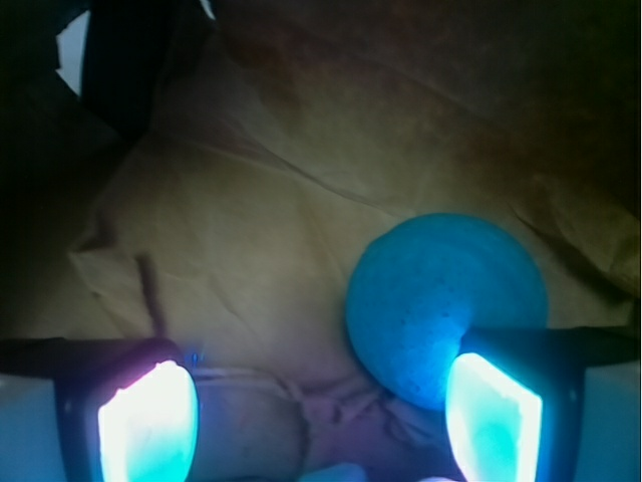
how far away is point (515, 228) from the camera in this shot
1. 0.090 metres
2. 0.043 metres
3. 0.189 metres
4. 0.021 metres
1.
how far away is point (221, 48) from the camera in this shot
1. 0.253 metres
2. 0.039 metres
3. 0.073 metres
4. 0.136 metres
3.
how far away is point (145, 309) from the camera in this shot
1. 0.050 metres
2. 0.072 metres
2.
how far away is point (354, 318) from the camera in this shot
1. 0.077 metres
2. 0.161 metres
1.
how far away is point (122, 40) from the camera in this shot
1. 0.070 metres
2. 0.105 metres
1.
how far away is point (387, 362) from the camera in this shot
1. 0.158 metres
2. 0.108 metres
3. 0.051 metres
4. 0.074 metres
4.
